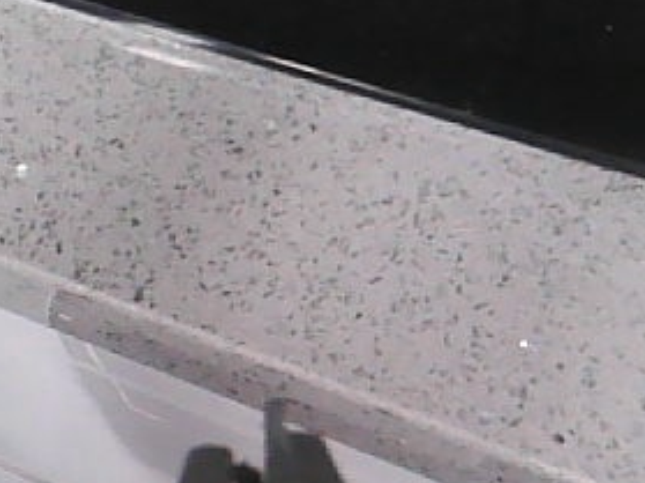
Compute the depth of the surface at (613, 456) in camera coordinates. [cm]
27.4 centimeters
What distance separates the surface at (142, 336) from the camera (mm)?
300 millimeters
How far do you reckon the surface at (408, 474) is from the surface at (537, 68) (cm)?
11.8 centimeters
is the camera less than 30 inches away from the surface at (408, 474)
Yes
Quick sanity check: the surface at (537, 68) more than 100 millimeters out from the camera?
Yes
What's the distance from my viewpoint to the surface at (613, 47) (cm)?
32.5 centimeters
